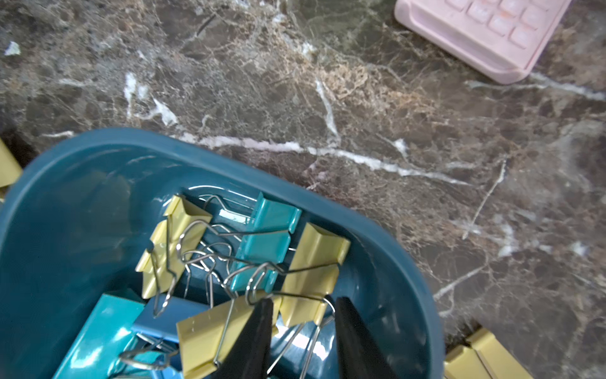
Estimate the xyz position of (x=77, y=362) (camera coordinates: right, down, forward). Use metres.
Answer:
(-0.117, 0.084, 0.110)

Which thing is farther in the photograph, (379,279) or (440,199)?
(440,199)

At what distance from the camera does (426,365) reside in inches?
2.81

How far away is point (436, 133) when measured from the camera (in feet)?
0.435

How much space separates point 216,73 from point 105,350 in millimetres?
162

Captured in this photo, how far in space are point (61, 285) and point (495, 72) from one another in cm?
24.9

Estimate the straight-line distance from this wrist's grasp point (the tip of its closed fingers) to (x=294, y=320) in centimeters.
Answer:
2.8

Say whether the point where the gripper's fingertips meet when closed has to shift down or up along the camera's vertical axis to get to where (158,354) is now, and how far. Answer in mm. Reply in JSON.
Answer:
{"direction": "down", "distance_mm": 37}

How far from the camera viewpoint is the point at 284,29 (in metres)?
0.134

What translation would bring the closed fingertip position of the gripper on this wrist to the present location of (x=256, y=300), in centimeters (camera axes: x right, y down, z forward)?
(-2.5, 0.6, 2.2)

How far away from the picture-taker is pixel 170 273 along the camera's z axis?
0.126 metres

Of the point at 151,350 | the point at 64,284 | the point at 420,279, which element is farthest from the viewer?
the point at 151,350

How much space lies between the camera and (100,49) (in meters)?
0.140

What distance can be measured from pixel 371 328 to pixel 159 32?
0.691 ft

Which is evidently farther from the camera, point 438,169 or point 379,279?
point 438,169

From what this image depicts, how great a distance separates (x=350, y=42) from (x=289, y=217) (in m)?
0.108

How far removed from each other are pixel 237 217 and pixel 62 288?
8.5 centimetres

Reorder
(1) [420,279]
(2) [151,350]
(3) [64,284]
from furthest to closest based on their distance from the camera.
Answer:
(2) [151,350] > (3) [64,284] > (1) [420,279]

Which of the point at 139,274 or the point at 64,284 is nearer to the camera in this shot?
the point at 64,284

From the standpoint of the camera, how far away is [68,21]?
0.140m

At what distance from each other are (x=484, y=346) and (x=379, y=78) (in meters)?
0.164

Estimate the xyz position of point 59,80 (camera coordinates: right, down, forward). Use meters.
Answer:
(-0.161, -0.068, 0.141)

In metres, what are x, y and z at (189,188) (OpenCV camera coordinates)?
(-0.068, -0.001, 0.131)

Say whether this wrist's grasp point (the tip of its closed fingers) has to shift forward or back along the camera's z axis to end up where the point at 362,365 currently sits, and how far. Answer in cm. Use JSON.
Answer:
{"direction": "back", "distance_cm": 3.5}

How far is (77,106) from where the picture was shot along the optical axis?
0.463 feet

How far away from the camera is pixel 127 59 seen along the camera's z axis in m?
0.139

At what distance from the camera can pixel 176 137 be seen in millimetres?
139
